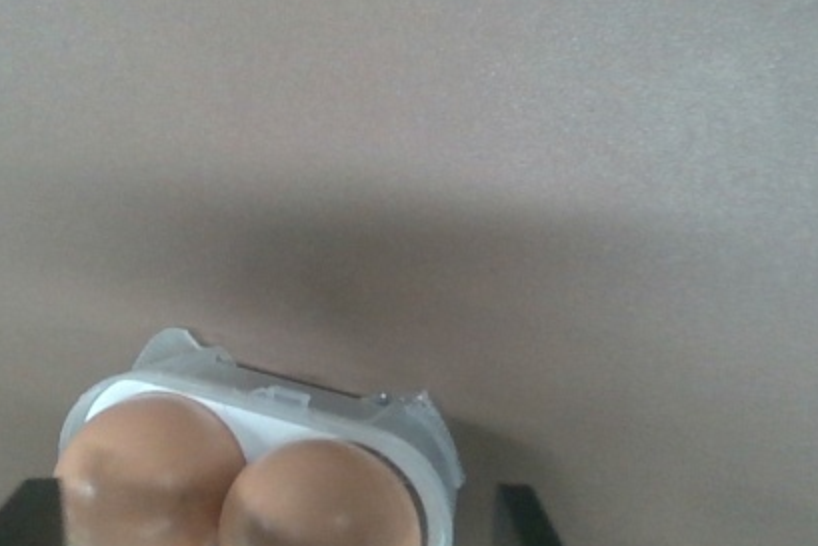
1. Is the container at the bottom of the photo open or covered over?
Open at the top.
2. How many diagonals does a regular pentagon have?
A regular pentagon has five diagonals.
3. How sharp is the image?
The image is rather soft and grainy, with little fine detail.
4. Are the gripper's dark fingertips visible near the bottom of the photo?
Yes, on both sides.
